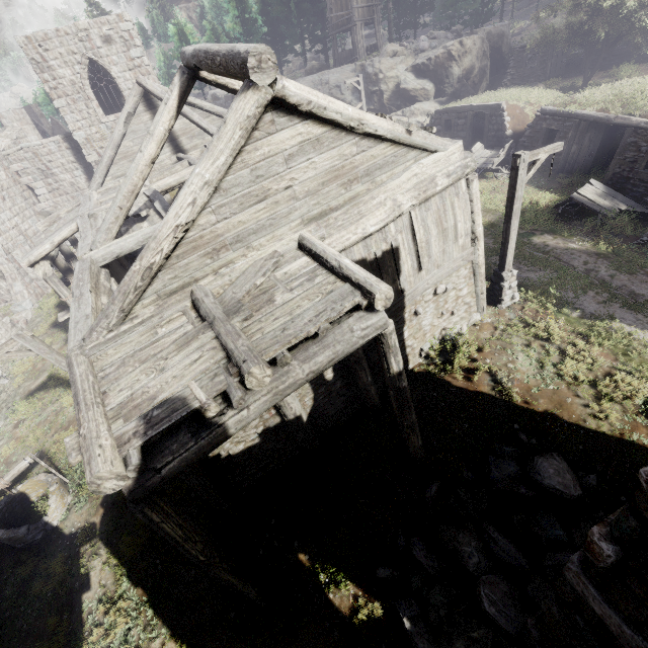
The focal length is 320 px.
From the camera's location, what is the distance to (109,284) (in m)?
8.40

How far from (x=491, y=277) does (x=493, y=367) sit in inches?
129

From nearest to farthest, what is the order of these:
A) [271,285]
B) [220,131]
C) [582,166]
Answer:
1. [220,131]
2. [271,285]
3. [582,166]

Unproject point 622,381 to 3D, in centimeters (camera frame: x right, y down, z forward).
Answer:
(786, 151, 854)

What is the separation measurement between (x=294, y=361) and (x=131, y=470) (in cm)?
251

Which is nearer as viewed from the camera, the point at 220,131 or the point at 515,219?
the point at 220,131

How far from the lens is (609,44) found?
20281mm

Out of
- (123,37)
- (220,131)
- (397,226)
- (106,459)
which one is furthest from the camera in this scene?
(123,37)

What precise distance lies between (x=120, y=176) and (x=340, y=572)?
18.3 metres

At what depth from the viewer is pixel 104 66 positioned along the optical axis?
19.2 meters

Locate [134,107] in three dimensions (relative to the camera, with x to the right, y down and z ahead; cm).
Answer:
(-855, -974, 1459)

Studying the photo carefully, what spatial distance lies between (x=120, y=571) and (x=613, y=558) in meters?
11.1

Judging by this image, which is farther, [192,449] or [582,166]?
[582,166]

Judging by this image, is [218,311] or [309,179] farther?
[309,179]

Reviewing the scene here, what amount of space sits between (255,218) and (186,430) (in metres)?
3.70

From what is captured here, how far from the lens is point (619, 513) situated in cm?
248

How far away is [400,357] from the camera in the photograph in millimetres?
6082

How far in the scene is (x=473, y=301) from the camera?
1047cm

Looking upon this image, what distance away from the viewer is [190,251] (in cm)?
552

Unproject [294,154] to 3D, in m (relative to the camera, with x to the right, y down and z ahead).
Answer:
(-0.52, -2.93, 5.60)

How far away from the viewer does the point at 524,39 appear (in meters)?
25.4

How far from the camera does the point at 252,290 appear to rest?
5.70m

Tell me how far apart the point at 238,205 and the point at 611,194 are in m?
16.6
